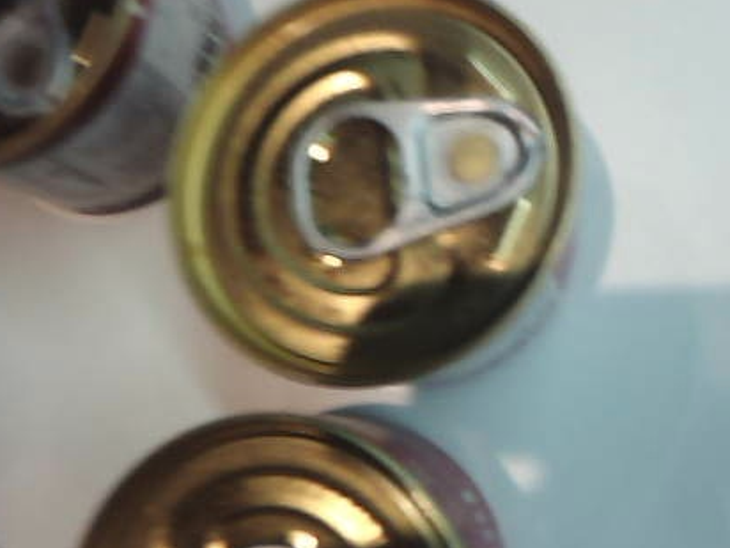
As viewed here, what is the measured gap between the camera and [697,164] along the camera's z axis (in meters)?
0.129

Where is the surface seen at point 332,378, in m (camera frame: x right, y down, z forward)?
(-0.004, 0.013, 0.102)

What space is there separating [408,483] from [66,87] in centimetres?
7.5

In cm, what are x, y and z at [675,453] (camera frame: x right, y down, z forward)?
(4.7, 2.7, 12.2)

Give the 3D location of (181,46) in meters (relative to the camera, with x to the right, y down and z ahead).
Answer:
(-0.029, -0.036, 0.130)

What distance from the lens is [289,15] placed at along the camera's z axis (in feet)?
0.361

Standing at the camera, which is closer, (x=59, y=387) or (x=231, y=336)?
(x=231, y=336)

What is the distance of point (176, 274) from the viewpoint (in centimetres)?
15.0

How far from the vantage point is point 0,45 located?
12.4cm

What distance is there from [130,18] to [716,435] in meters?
0.106

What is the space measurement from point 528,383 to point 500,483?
1.7cm

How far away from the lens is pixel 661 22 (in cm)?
13.5

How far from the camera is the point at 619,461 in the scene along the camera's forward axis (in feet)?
0.408

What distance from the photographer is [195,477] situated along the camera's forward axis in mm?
103

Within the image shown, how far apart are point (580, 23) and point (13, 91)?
0.301 ft

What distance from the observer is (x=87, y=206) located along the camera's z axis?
0.149m

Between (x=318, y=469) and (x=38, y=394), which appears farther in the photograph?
(x=38, y=394)

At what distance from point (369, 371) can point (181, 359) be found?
57 mm

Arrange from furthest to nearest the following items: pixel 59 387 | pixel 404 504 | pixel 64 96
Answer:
pixel 59 387
pixel 64 96
pixel 404 504

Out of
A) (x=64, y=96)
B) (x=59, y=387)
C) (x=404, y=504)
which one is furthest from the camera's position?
(x=59, y=387)

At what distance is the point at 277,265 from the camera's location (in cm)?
10.7

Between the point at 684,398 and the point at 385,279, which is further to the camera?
the point at 684,398
